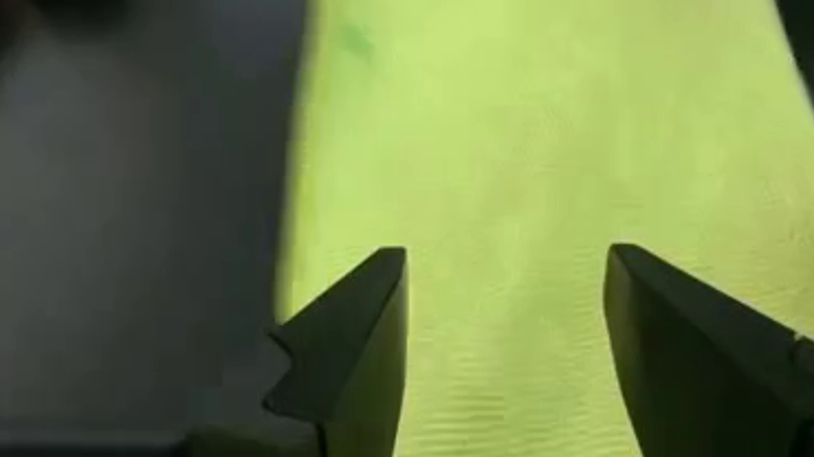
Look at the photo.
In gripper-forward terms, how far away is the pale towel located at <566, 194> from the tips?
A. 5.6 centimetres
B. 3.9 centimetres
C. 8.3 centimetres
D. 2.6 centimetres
C
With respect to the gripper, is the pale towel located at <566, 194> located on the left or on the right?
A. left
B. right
B
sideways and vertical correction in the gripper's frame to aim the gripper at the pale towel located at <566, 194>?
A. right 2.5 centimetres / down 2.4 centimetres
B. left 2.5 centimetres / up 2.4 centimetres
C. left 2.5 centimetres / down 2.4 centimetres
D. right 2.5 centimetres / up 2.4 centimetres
A
